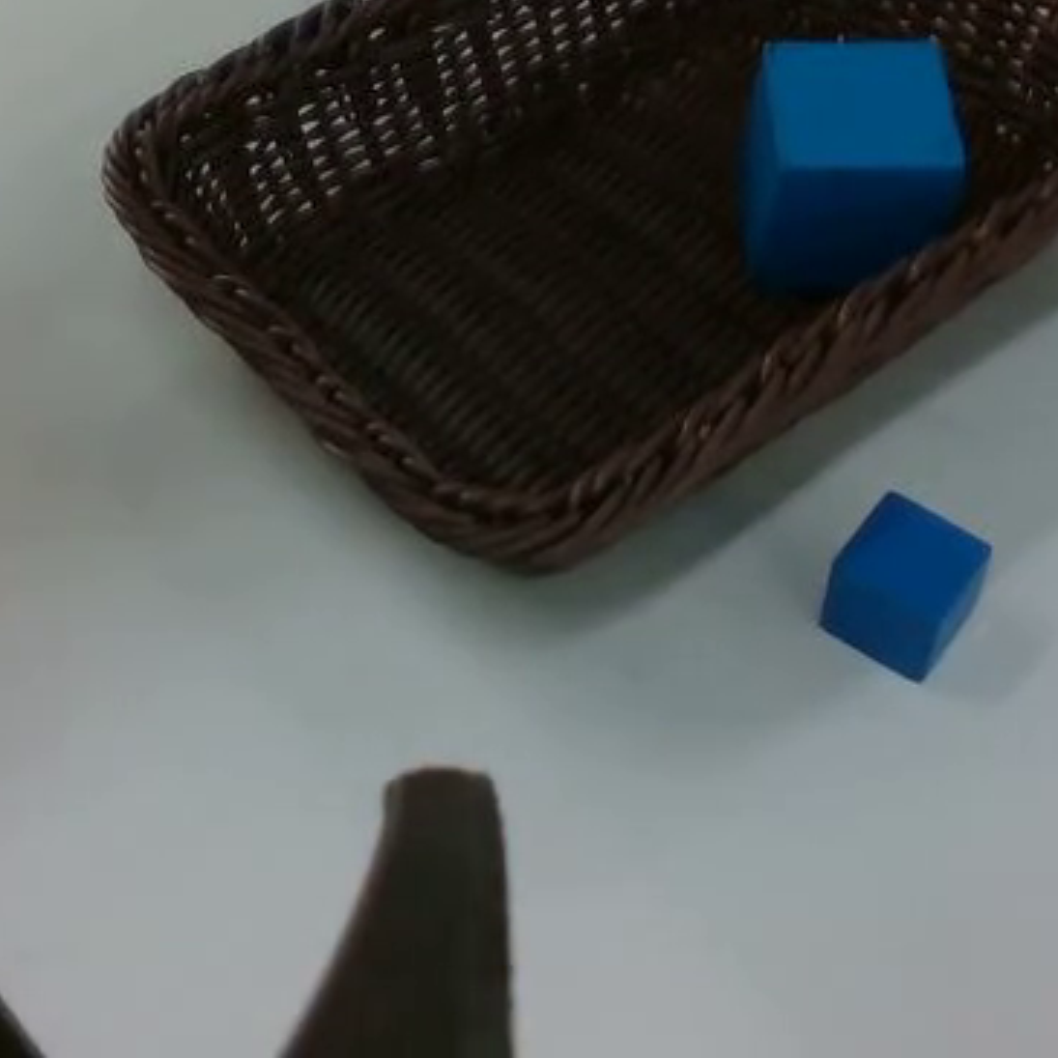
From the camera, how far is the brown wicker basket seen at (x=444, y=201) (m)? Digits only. 0.560
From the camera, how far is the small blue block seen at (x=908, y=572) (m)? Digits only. 0.437
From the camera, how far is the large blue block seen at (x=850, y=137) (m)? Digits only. 0.488
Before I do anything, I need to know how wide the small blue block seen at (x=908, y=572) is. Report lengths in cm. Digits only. 3.5
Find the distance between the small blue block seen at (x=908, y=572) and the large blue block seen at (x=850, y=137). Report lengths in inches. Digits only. 5.0
